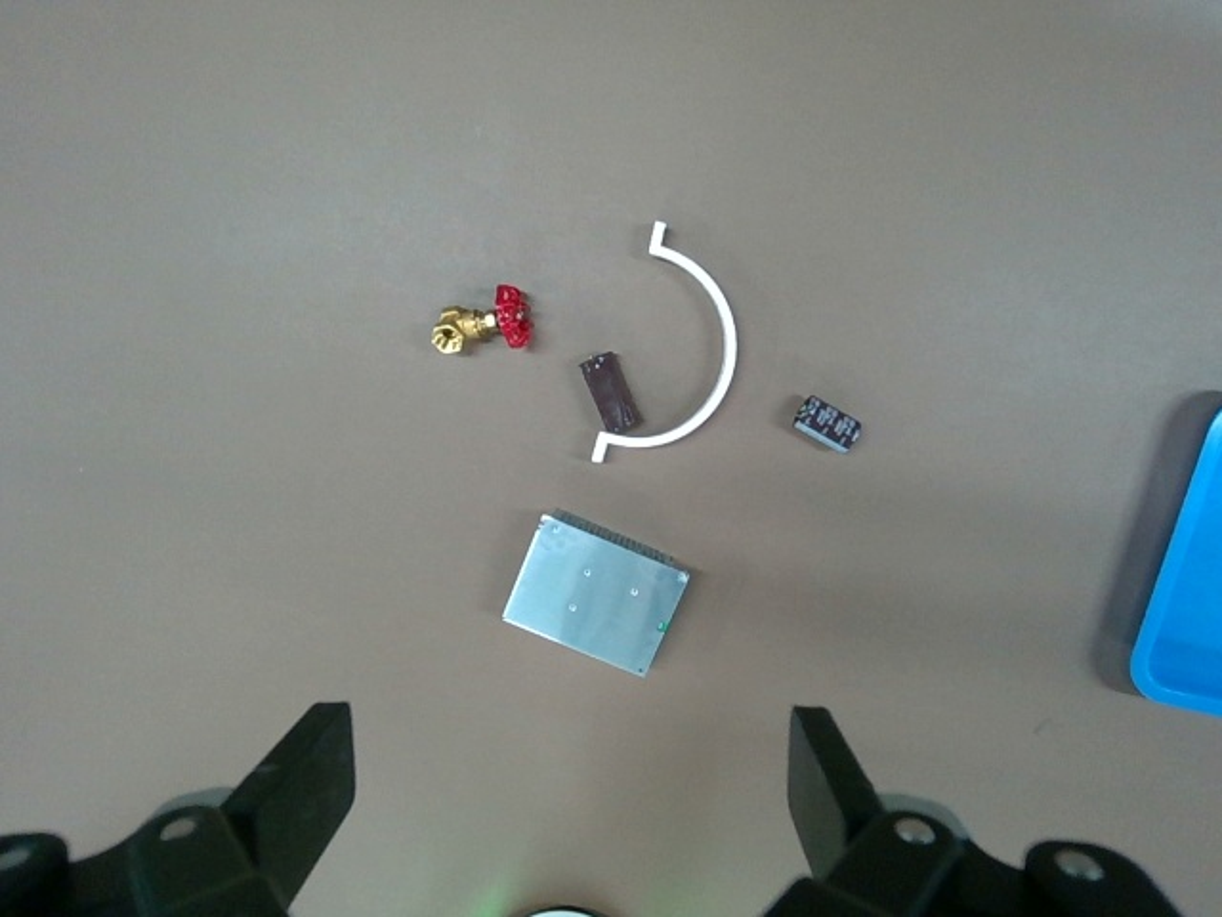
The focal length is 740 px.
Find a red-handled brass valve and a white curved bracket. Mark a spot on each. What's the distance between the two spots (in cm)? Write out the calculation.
Red-handled brass valve: at (461, 325), depth ~ 59.0 cm
White curved bracket: at (659, 249), depth ~ 58.2 cm
Gap in the image plane ~ 16.8 cm
Depth gap = 59.0 - 58.2 = 0.8 cm
Distance = sqrt(gap in the image plane**2 + depth gap**2) = sqrt(16.8**2 + 0.8**2) = 16.8 cm
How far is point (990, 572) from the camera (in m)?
0.632
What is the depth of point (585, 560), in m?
0.608
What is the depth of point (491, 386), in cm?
62.8
